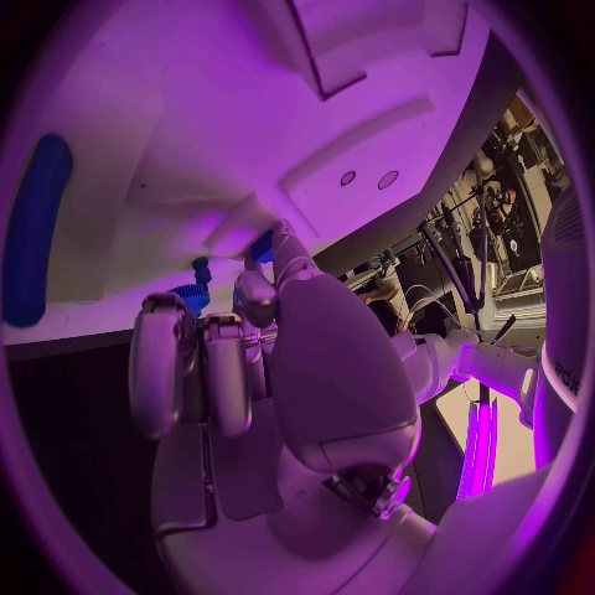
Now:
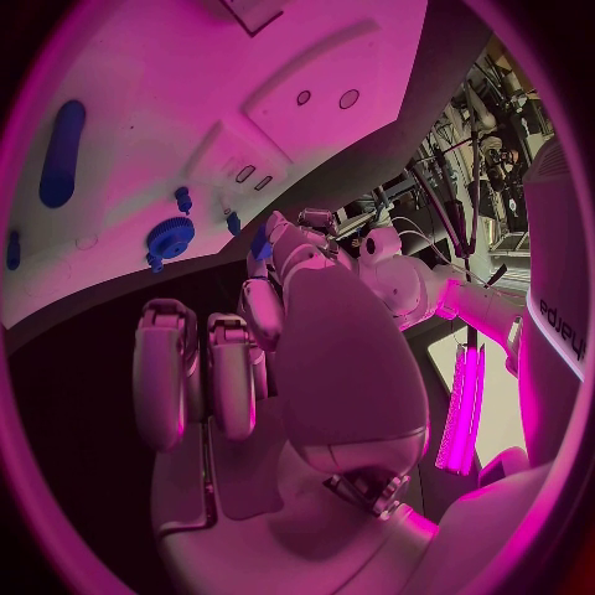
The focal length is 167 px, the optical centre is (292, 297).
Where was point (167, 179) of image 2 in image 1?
[185, 248]
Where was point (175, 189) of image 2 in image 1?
[193, 258]
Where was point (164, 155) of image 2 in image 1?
[183, 223]
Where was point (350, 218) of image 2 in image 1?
[357, 274]
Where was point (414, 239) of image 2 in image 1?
[420, 295]
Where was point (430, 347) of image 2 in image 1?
[439, 401]
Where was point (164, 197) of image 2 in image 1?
[179, 266]
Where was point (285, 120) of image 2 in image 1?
[324, 200]
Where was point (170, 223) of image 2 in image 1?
[184, 291]
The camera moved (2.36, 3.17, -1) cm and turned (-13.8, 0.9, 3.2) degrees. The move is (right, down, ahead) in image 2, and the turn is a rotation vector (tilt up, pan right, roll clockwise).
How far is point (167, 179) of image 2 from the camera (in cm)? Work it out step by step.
In image 1: (185, 248)
Lens distortion: too large to triangulate
Depth ≈ 10.3 cm
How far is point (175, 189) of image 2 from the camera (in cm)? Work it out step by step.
In image 1: (193, 258)
Lens distortion: too large to triangulate
Depth ≈ 11.8 cm
